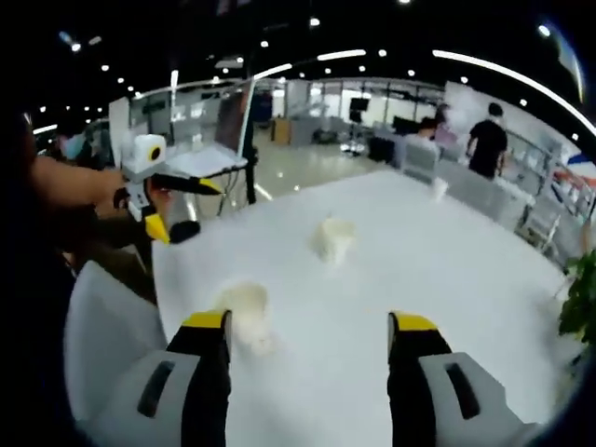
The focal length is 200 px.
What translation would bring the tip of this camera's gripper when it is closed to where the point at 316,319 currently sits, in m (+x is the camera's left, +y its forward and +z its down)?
(-0.003, 0.176, 0.101)

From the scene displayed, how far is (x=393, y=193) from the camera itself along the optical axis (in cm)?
76.9

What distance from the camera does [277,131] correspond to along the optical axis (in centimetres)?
490.0

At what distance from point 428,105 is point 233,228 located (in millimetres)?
5623

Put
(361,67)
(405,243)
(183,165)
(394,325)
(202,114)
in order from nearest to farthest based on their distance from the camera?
(394,325) < (405,243) < (183,165) < (361,67) < (202,114)

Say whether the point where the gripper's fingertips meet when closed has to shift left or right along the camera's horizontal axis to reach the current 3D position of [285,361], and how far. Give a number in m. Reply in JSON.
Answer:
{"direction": "left", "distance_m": 0.044}

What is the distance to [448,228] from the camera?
0.561 m

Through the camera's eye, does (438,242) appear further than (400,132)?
No

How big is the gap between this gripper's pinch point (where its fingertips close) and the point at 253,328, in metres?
0.116

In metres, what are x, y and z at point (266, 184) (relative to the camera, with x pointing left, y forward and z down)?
(0.635, 2.975, -0.648)

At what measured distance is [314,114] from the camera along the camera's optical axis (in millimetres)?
5070

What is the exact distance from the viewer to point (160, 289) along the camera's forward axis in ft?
1.033

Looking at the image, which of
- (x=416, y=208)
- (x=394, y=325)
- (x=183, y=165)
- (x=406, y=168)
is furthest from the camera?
(x=406, y=168)

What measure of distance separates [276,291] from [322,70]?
6.197 meters

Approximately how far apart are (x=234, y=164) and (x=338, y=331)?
47.4 centimetres

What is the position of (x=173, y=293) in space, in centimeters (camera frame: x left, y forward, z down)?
(27.0, 31.3, 13.6)

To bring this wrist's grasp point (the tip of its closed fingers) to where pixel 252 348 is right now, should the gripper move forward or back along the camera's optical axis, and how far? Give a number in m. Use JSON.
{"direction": "forward", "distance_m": 0.122}

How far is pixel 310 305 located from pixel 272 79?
618.7 cm

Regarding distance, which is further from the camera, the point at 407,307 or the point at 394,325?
the point at 407,307

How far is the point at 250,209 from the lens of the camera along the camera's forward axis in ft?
1.976

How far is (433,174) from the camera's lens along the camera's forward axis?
5.989 feet

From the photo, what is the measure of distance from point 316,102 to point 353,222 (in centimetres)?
559.9

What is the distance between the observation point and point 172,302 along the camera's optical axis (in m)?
0.296

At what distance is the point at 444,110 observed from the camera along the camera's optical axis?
1.945m

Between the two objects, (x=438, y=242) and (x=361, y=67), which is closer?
(x=438, y=242)

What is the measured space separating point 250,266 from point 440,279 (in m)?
0.433

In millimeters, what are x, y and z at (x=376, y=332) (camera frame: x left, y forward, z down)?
(-115, 280, 177)
